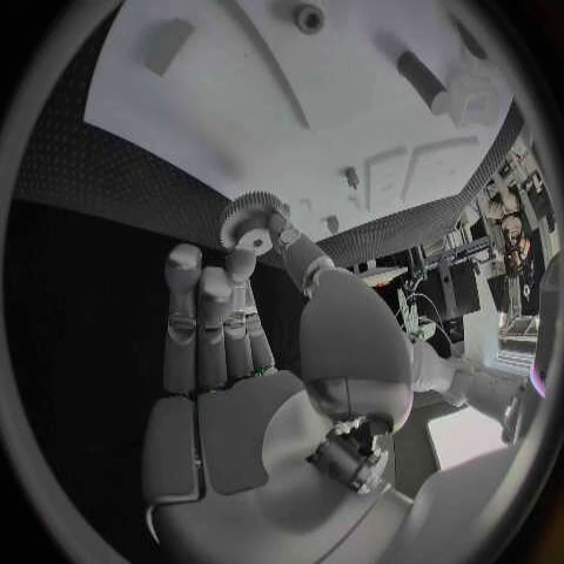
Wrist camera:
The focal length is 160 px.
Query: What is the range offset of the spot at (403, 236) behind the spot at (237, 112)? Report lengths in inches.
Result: 12.1 inches more distance.
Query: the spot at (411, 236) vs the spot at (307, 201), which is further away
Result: Looks like the spot at (411, 236).
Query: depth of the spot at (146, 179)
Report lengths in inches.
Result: It's roughly 4.5 inches from the lens.
